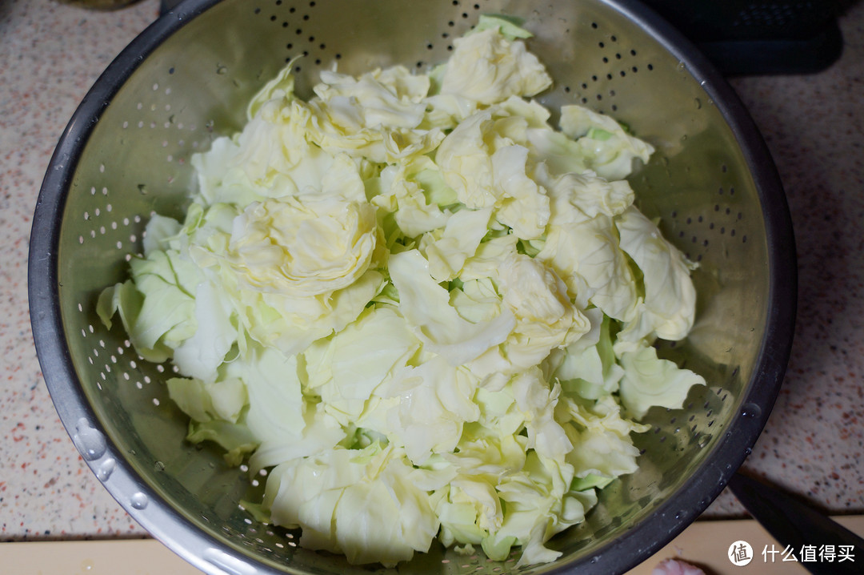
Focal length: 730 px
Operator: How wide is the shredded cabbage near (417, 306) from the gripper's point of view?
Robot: 21.0cm
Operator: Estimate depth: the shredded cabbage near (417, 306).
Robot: 25.4cm
